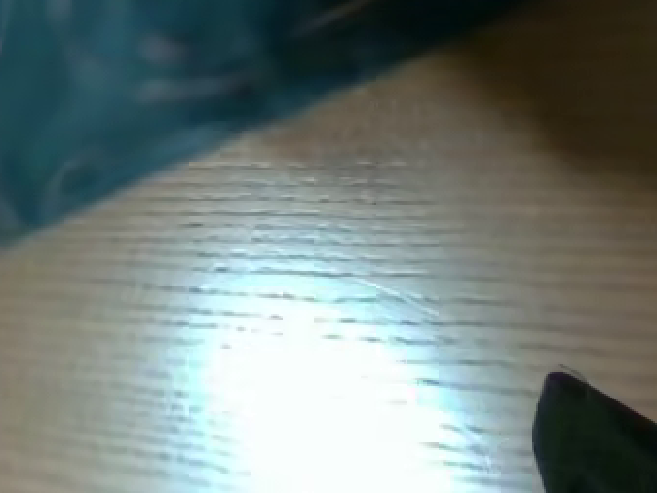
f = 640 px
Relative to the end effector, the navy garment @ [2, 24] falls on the left.
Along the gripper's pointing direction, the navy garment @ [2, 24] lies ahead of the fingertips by 100 mm.
